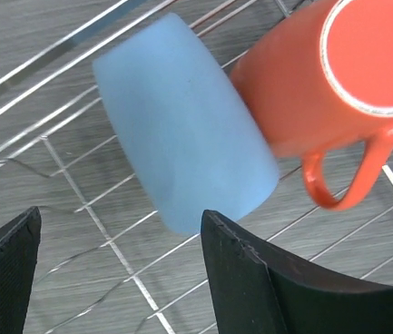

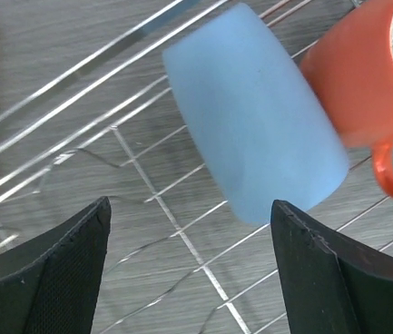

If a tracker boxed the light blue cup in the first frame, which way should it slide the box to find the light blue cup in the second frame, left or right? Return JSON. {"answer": "right"}
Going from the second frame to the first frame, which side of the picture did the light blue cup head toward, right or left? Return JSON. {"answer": "left"}
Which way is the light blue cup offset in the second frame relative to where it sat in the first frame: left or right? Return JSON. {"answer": "right"}
